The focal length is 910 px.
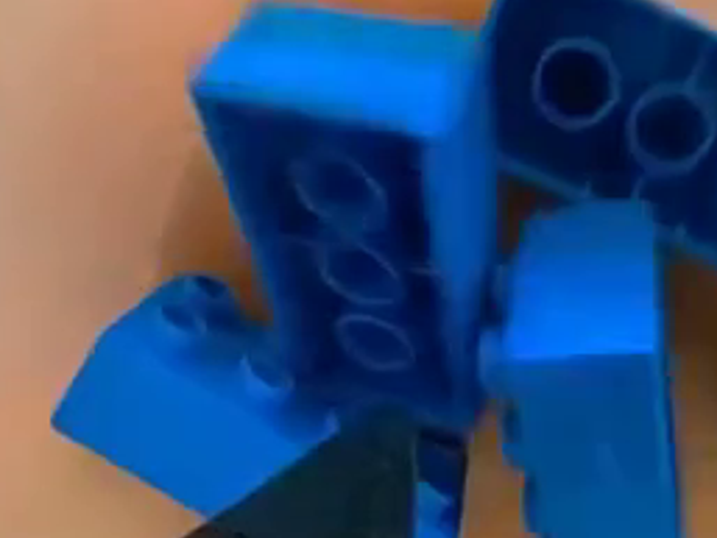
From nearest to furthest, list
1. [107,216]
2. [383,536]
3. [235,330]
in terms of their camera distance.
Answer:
[383,536] < [235,330] < [107,216]

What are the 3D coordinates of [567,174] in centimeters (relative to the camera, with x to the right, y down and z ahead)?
(3.1, -1.4, 13.0)

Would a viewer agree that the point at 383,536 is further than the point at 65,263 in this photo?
No

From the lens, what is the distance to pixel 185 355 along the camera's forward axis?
13.8 cm

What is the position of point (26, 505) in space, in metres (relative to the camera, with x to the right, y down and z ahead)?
(-0.065, 0.048, 0.195)

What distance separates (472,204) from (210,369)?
47 millimetres

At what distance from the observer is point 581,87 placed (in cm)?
12.5

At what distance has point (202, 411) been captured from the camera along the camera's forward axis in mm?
135

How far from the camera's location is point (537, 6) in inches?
4.82

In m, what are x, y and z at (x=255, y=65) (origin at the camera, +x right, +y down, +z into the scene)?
(-0.011, -0.024, 0.108)

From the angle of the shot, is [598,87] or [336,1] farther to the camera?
[336,1]

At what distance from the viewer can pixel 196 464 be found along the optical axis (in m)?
0.137

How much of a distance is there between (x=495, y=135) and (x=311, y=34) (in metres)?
0.031

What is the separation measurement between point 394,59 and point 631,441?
0.180ft

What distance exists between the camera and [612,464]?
111mm

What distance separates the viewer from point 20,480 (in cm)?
19.3

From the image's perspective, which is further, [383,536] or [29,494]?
[29,494]

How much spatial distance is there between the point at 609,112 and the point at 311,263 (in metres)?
0.046

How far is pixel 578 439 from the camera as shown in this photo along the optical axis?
0.362 ft

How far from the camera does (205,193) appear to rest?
6.71 inches

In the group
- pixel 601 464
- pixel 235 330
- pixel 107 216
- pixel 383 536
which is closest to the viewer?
pixel 383 536

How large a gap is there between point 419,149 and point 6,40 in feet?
0.325

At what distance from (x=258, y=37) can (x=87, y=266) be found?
0.081 metres
